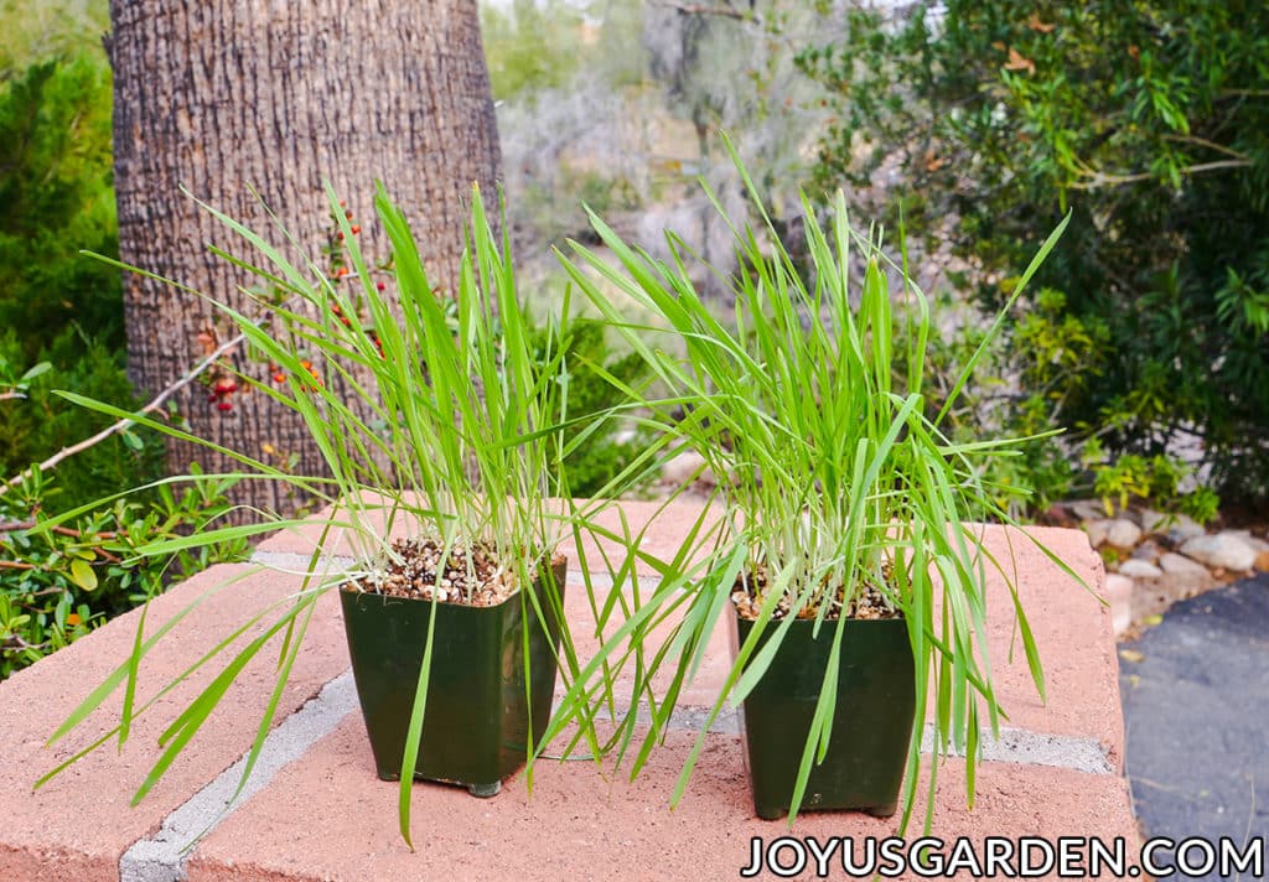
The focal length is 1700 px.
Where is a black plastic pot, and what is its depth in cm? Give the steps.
Pixel: (455, 685)
Endpoints: (351, 655), (548, 709)
Apparent size = √((548 − 351)² + (709 − 655)²) = 204 px
True size ≈ 10.4 cm
Depth = focal length × true size ÷ apparent size = 1700 × 10.4 ÷ 204 = 86.7 cm
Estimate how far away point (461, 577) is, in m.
0.880
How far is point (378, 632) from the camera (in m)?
0.860
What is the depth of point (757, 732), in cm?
83.2
